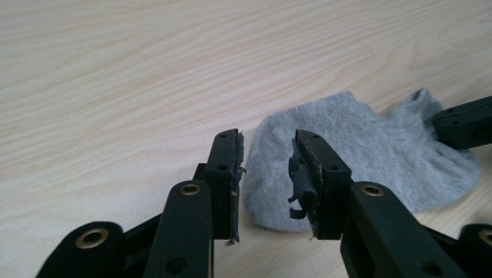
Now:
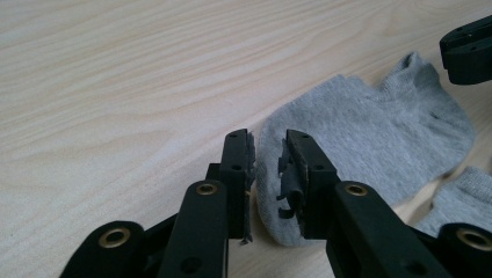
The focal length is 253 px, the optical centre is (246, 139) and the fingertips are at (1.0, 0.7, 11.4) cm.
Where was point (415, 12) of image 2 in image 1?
[439, 44]
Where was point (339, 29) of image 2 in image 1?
[364, 63]
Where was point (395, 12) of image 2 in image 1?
[418, 44]
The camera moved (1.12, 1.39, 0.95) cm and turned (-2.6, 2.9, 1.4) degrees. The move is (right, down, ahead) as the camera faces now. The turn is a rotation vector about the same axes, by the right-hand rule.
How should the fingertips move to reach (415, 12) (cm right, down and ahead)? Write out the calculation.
Match in image 1: (439, 44)
Lens distortion: small
Corrected for the turn = (439, 44) rotated by (2.6, -2.9, -1.4) degrees = (420, 30)
Shift in y = 30 - 12 = 18 px
Pixels from centre = 30 - 139 = -109 px
Depth = (focal length * move down - pixels from centre * move ahead) / shift = (253 * 1.39 - (-109) * 0.95) / 18 = (351.67 - (-103.55)) / 18 = 455.22 / 18 = 25.3 cm
Right of the camera: about 17.2 cm
Down from the camera: about -12.9 cm
Offset = (right, down, depth) - fingertips = (17.2, -12.9, 25.3) - (1.0, 0.7, 11.4) = (16.2, -13.6, 13.9) cm
Between the fingers? no
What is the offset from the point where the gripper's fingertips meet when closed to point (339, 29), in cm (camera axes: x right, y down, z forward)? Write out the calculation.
Match in image 1: (364, 63)
Lens distortion: small
Corrected for the turn = (364, 63) rotated by (2.6, -2.9, -1.4) degrees = (348, 49)
Shift in y = 49 - 29 = 20 px
Pixels from centre = 49 - 139 = -90 px
Depth = (focal length * move down - pixels from centre * move ahead) / shift = (253 * 1.39 - (-90) * 0.95) / 20 = (351.67 - (-85.5)) / 20 = 437.17 / 20 = 21.9 cm
Right of the camera = (x - centre x) * depth / focal length = (339 - 246) * 21.9 / 253 = 8.1 cm
Down from the camera = (y - centre y) * depth / focal length = (29 - 139) * 21.9 / 253 = -9.5 cm
Offset = (right, down, depth) - fingertips = (8.1, -9.5, 21.9) - (1.0, 0.7, 11.4) = (7.1, -10.2, 10.5) cm
Between the fingers? no
